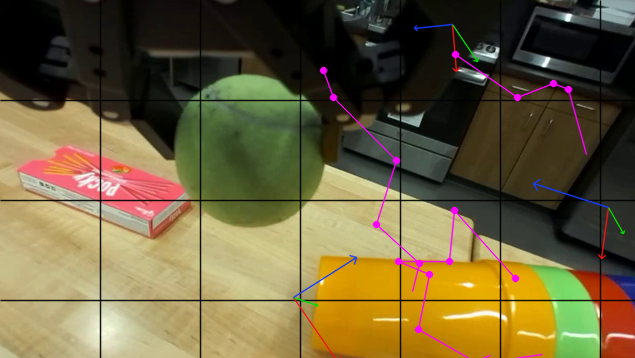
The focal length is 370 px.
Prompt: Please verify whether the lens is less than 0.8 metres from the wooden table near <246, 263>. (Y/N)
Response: Y

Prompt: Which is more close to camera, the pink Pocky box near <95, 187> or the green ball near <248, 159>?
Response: The green ball

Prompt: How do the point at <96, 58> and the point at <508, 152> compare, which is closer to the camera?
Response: The point at <96, 58>

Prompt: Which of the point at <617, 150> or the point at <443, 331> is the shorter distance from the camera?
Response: The point at <443, 331>

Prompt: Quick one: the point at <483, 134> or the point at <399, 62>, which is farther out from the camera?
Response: The point at <483, 134>

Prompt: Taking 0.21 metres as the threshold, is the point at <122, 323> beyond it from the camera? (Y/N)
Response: Y

